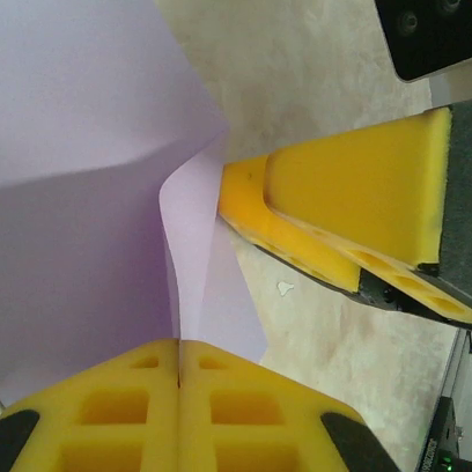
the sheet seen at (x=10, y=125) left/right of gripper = left
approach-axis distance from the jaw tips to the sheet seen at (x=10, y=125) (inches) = 1.3
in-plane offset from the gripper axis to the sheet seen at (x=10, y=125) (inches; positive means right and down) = -1.5, -1.6
